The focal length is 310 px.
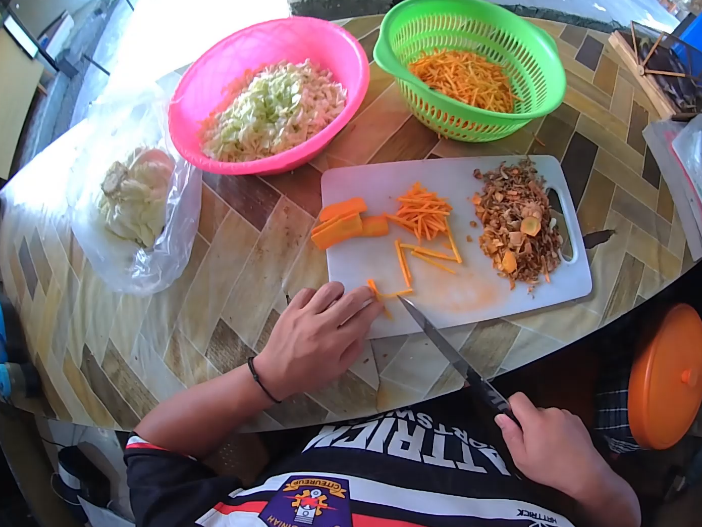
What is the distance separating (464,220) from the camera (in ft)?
1.13

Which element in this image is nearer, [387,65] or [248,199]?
[387,65]

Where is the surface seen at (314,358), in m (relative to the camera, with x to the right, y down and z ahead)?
(-0.035, 0.087, 0.277)

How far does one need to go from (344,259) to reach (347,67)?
0.24 metres

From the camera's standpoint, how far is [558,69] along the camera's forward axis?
0.843 ft

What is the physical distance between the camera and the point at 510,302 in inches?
12.80

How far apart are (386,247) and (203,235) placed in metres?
0.23

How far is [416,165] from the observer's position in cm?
35.7

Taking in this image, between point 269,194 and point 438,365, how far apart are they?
28.3 centimetres

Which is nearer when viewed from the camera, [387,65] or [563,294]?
[387,65]

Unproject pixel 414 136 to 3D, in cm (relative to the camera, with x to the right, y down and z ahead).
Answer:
(8.1, -16.3, 37.2)

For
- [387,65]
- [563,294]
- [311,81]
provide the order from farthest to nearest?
[311,81] → [563,294] → [387,65]

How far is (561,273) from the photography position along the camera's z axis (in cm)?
32.3

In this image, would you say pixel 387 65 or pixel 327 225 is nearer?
pixel 387 65

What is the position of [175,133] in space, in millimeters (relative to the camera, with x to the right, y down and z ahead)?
(-210, -147, 299)

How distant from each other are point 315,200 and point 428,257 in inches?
5.78

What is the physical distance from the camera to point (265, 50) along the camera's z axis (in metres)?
0.36

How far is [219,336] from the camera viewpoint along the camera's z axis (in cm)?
34.0

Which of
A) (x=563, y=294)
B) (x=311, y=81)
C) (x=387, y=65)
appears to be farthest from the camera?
(x=311, y=81)

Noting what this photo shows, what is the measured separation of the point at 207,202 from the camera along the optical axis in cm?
37.6

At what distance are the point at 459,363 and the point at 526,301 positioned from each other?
4.33 inches

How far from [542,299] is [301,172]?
0.34 meters

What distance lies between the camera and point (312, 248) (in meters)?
0.36
